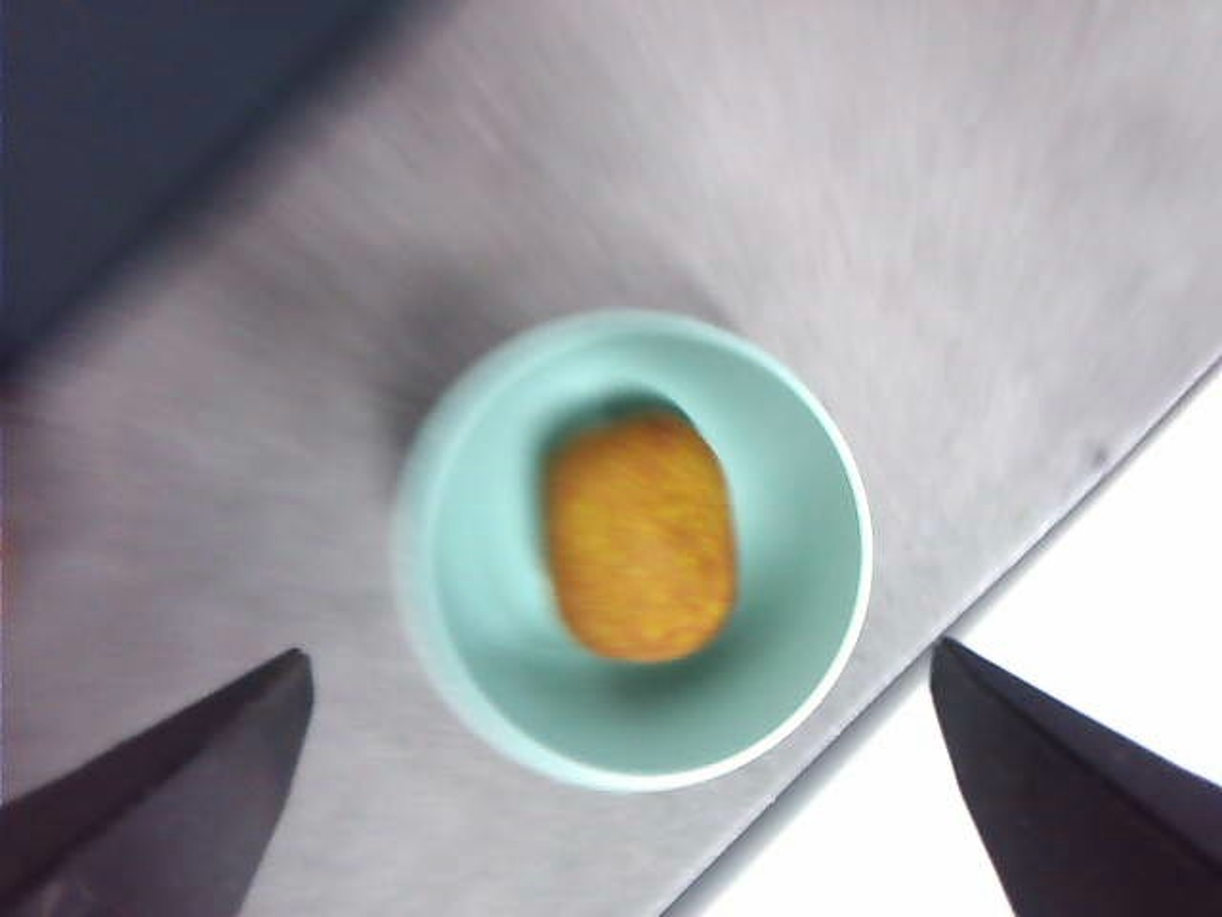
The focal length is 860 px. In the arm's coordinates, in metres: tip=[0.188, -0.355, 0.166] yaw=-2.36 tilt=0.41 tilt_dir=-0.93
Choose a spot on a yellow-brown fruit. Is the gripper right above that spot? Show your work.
Yellow-brown fruit: pixel (640, 535)
Where the gripper would land: (607, 590)
Offset right in the picture ≈ 0.009 m
Offset up in the picture ≈ 0.015 m
Picture right, in the arm's axes = (cos(yaw), sin(yaw)) = (cos(-2.36), sin(-2.36)) = (-0.710, -0.704)
Picture up, in the arm's axes = (-sin(yaw), cos(yaw)) = (0.704, -0.710)
Move = offset right · picture right + offset up · picture up = 0.009 · (-0.710, -0.704) + 0.015 · (0.704, -0.710) = (0.004, -0.017) m
Target = tip + move = (0.188, -0.355) + (0.004, -0.017) = (0.192, -0.372) m
Distance to move = √(0.004² + (-0.017)²) = 0.017 m
Lined up (within 0.02 m)? 0.017 < 0.02, so yes
